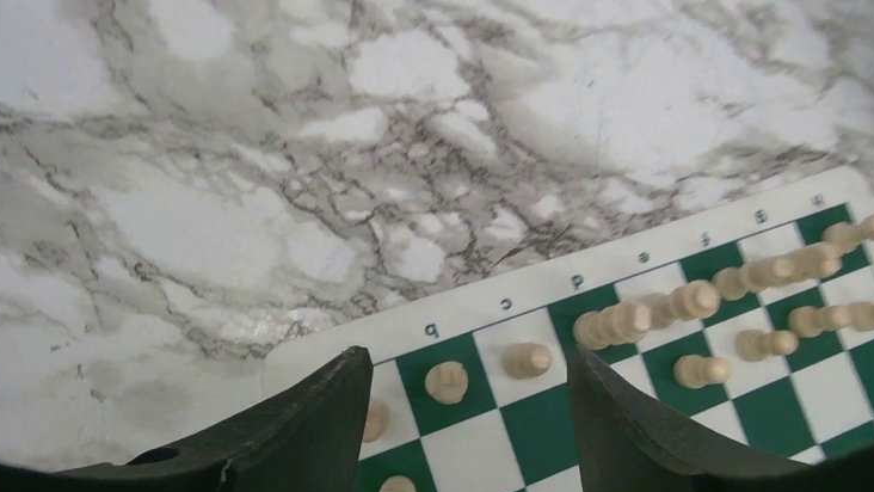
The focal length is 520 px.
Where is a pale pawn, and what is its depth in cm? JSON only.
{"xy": [761, 345], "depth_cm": 24.6}
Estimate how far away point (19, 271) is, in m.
0.212
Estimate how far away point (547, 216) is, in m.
0.255
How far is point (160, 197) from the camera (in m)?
0.226
